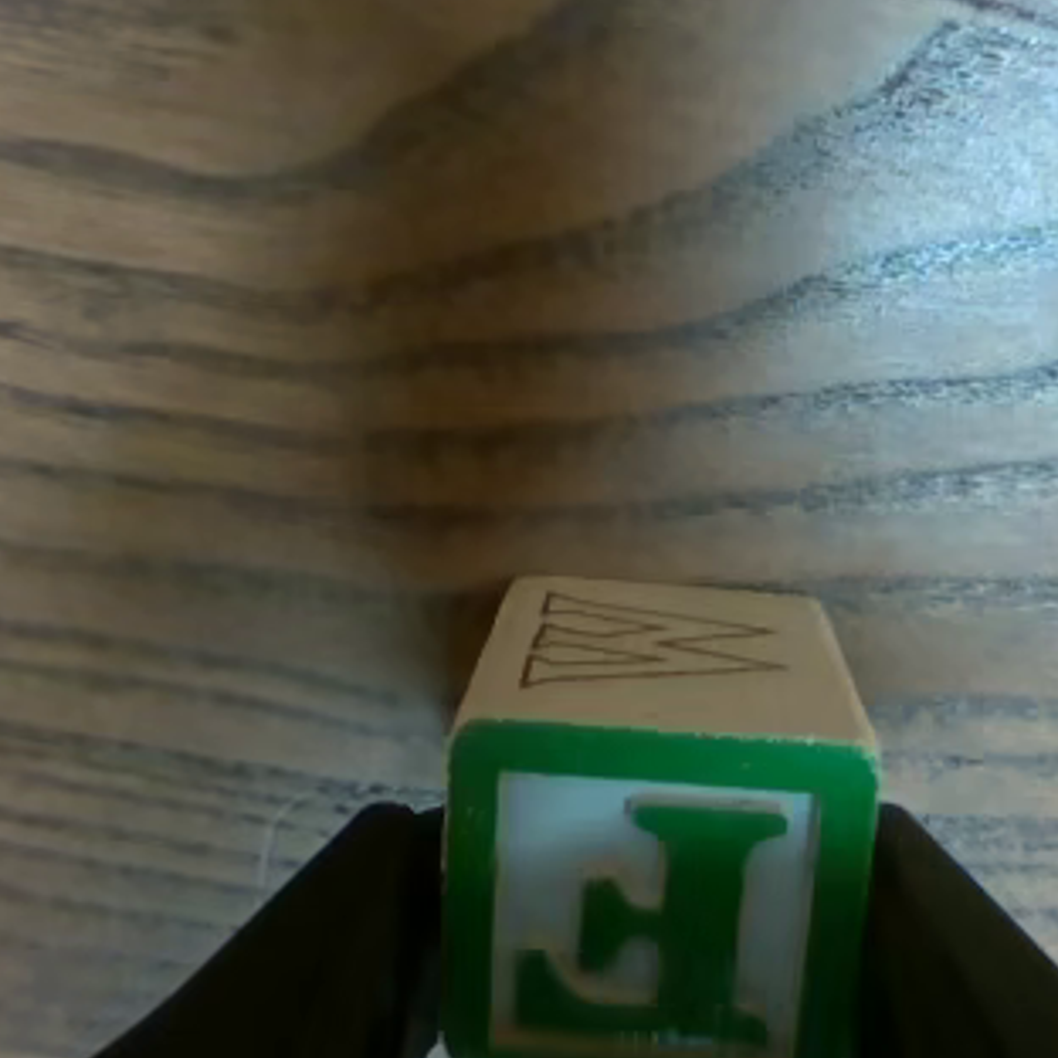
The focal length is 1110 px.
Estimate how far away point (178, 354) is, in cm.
10.4
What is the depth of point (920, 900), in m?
0.076
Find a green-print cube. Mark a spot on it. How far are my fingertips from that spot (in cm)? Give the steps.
Where the fingertips would meet: pixel (596, 867), depth ≈ 9.5 cm
Green-print cube: pixel (666, 764), depth ≈ 7.7 cm
Forward = object depth − fingertip depth = 7.7 − 9.5 = -1.8 cm
Right of the fingertips ≈ 0.5 cm
Down from the fingertips ≈ -1.4 cm
Total distance = √(forward² + right² + down²) = √((-1.8)² + 0.5² + (-1.4)²) = 2.3 cm
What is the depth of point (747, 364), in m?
0.101
